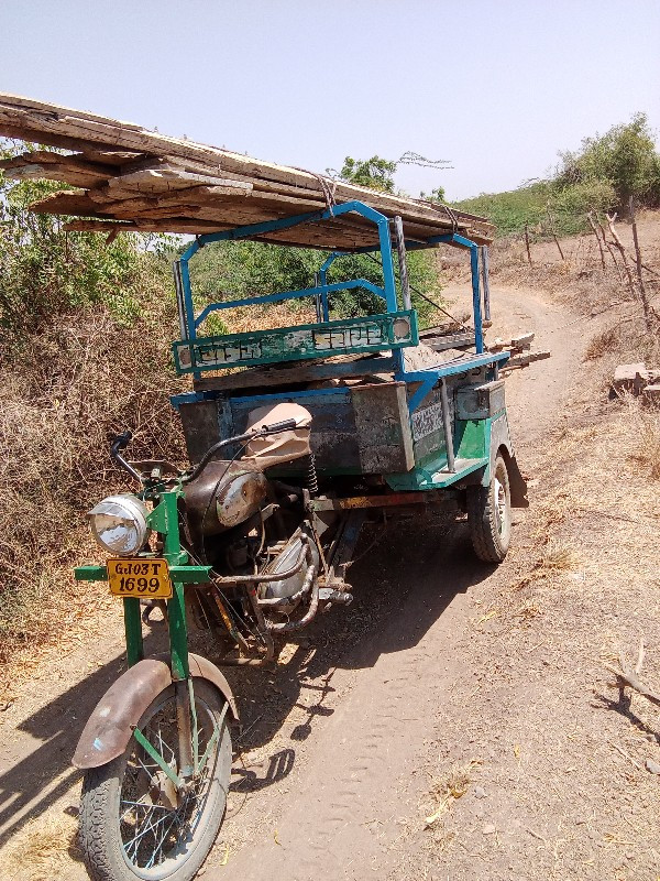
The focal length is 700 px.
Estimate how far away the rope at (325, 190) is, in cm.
429.3
